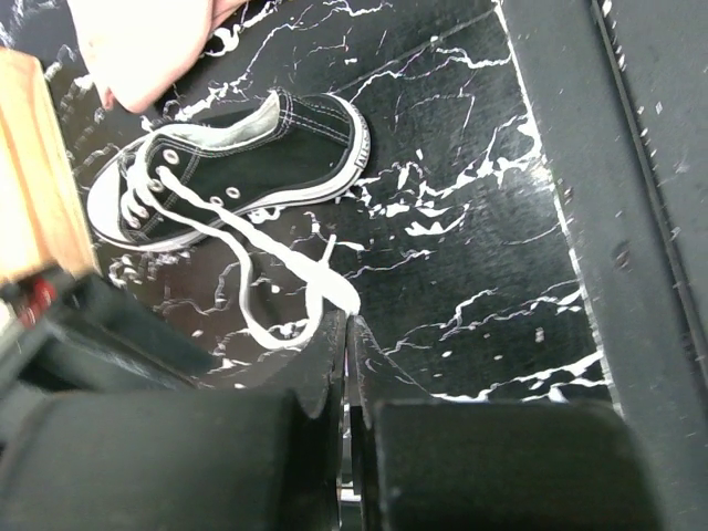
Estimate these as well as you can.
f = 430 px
1. The shoe near column 227, row 166 is how far from the surface at column 124, row 334, in centimeters?
about 11 cm
2. Where along the depth axis is the shoe near column 227, row 166, counting from the camera, in centimeters?
about 26 cm
3. Can you tell how far the surface at column 426, row 340 is from the camera, in centimeters?
about 27 cm
4. What's the distance to the surface at column 654, row 189 from the camera position, in centimeters?
about 20 cm
5. Camera-wise, the surface at column 129, row 135 or the surface at column 22, row 444, which is closer?
the surface at column 22, row 444
6. What's the straight distance from the surface at column 129, row 135 over to the surface at column 426, row 340, in centimeters?
about 32 cm
7. How far would I have to move to get from the surface at column 654, row 189 to the surface at column 668, row 304 in a straight line, in centimeters?
about 6 cm
8. What's the depth of the surface at column 668, row 304 in this frame, in centimeters?
about 21 cm
